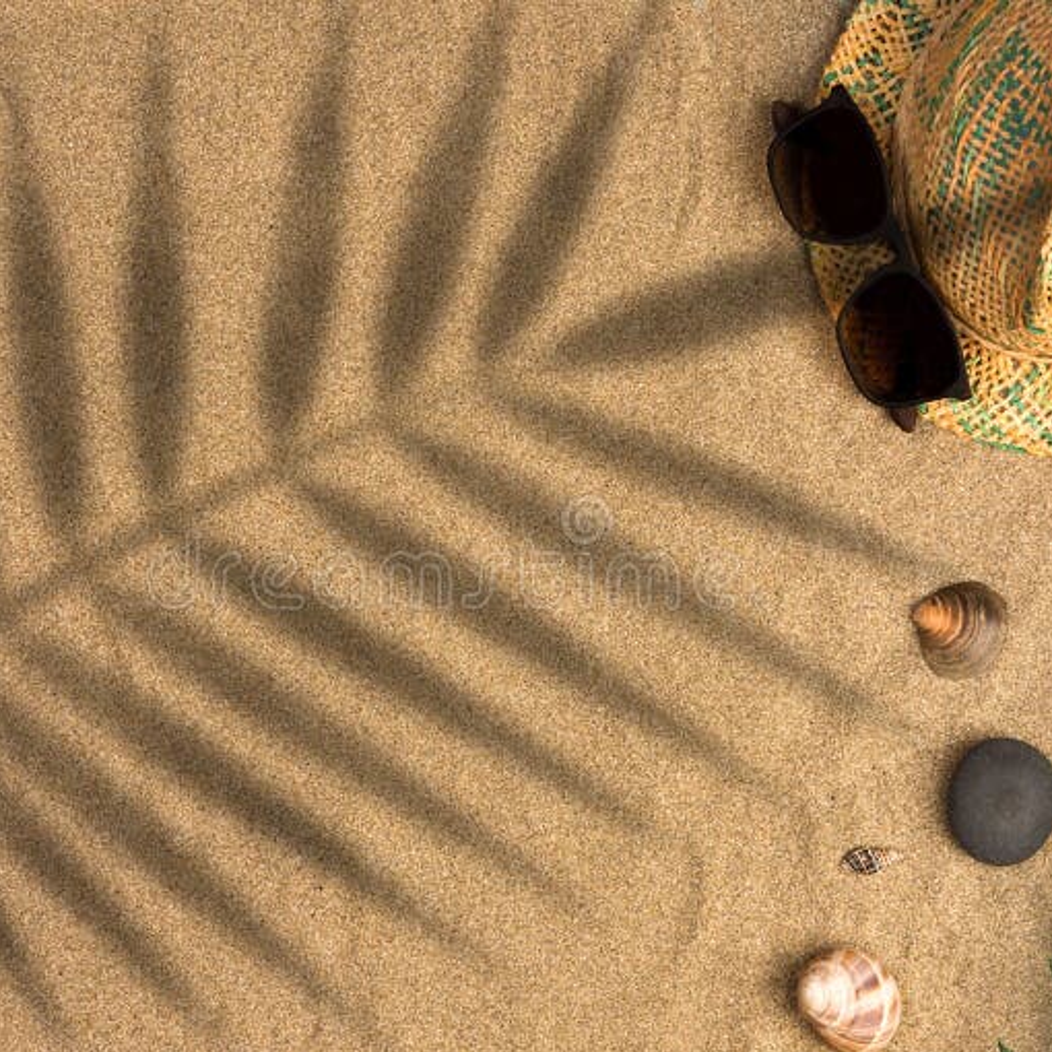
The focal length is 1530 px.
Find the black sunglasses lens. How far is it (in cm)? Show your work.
Pixel: (830, 176)
Edge pixels: (815, 112), (844, 236)
Apparent size = sqrt((844 - 815)**2 + (236 - 112)**2) = 127 px
Actual size ~ 5.3 cm
Distance = focal length * actual size / apparent size = 1530 * 5.3 / 127 = 63.9 cm
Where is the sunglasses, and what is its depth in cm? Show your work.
Pixel: (863, 213)
Edge pixels: (805, 114), (925, 399)
Apparent size = sqrt((925 - 805)**2 + (399 - 114)**2) = 309 px
Actual size ~ 12.8 cm
Distance = focal length * actual size / apparent size = 1530 * 12.8 / 309 = 63.4 cm
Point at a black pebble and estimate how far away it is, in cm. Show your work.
Pixel: (1003, 801)
Edge pixels: (993, 863), (1013, 739)
Apparent size = sqrt((1013 - 993)**2 + (863 - 739)**2) = 126 px
Actual size ~ 5.5 cm
Distance = focal length * actual size / apparent size = 1530 * 5.5 / 126 = 66.8 cm
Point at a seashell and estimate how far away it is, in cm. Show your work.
Pixel: (848, 1001)
Edge pixels: (813, 960), (885, 1046)
Apparent size = sqrt((885 - 813)**2 + (1046 - 960)**2) = 112 px
Actual size ~ 4.8 cm
Distance = focal length * actual size / apparent size = 1530 * 4.8 / 112 = 65.6 cm
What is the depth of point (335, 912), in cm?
67.1
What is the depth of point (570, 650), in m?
0.676
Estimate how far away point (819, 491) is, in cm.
67.4
